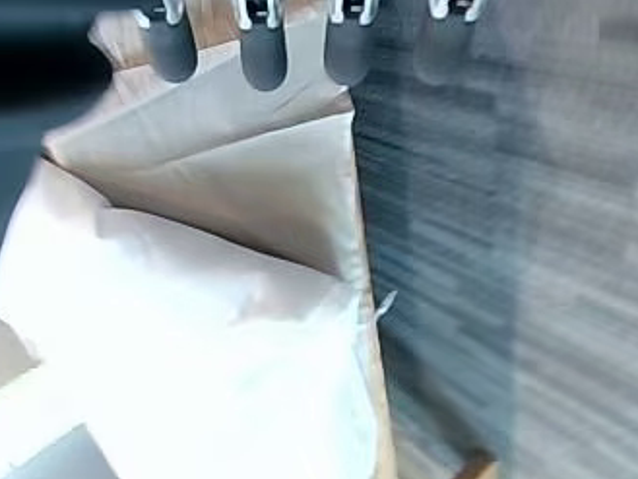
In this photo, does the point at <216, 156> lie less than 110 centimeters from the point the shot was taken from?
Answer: yes
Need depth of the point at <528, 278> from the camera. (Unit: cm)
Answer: about 98.0 centimeters
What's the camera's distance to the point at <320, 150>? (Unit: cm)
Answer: about 63.5 centimeters
